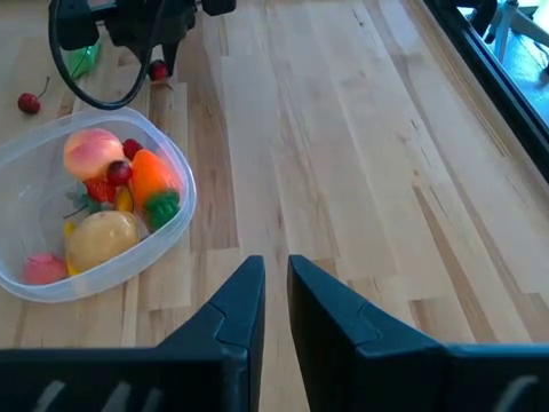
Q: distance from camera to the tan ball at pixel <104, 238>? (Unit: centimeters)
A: approx. 28.5 cm
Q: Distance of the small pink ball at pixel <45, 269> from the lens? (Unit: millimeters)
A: approx. 287 mm
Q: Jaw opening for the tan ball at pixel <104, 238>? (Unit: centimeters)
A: approx. 3.9 cm
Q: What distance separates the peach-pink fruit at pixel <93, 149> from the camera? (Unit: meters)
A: approx. 0.334 m
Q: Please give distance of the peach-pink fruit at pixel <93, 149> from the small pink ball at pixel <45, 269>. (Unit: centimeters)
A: approx. 11.3 cm
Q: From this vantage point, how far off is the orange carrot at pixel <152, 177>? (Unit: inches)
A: approx. 12.9 in
